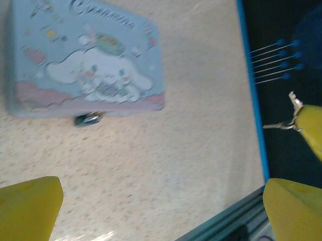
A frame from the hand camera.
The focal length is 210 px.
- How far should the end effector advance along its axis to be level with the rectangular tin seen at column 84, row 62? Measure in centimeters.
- 14.8 cm
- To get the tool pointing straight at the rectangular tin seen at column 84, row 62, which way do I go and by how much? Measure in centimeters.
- 8.2 cm to the left, 1.8 cm up
